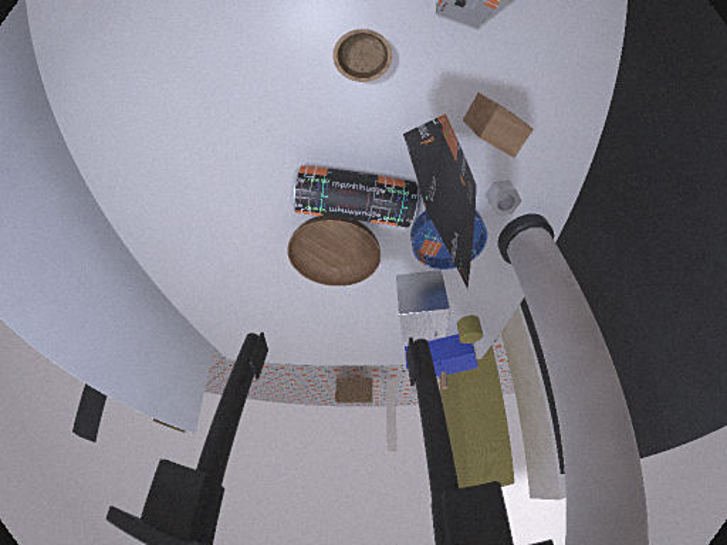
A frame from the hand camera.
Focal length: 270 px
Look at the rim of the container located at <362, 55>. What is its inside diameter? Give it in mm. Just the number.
41

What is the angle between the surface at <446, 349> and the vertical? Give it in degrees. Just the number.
0

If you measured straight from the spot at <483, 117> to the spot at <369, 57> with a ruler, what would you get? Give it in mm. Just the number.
117

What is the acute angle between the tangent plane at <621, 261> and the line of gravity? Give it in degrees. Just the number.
0

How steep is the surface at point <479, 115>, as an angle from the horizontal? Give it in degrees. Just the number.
90

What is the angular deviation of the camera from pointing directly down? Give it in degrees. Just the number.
49

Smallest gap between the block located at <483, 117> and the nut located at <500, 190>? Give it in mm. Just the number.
59

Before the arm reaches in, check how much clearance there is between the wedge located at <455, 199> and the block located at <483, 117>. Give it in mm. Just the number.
14

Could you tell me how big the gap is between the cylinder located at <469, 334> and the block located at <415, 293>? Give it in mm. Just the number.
86

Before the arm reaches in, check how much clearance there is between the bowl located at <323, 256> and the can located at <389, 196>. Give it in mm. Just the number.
7

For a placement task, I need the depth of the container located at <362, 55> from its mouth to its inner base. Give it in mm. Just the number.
32

